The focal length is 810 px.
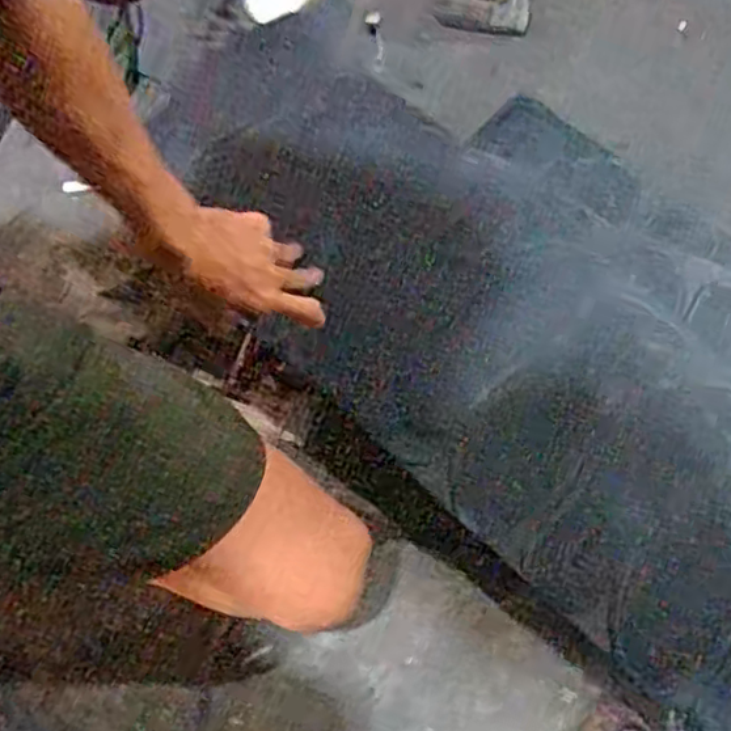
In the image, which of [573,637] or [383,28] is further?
[383,28]

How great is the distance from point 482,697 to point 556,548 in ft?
0.476

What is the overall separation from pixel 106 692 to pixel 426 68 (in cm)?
65.9

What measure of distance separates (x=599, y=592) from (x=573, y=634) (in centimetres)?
4.4

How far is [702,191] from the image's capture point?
2.575ft

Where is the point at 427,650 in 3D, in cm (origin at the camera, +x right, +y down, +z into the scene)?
(5.5, 25.2, 69.1)

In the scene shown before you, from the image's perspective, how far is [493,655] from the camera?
0.685 metres

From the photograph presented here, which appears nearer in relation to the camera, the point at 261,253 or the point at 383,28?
the point at 261,253

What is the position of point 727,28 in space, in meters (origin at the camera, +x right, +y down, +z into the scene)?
(0.359, -0.331, 0.804)

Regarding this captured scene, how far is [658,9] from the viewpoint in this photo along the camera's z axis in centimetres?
82.1

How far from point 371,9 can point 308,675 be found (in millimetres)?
655

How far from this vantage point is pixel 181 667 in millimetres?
685

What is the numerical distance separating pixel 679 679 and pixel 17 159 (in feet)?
2.615

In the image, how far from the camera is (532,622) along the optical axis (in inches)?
27.17

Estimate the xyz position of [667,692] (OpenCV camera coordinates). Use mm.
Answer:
(260, 282, 658)

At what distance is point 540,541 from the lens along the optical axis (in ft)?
2.323

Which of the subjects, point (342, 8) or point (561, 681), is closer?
point (561, 681)

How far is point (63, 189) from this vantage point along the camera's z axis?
85.8 cm

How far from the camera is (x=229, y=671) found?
0.686m

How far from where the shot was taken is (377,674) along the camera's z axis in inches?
26.93

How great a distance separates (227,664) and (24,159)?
0.534 m
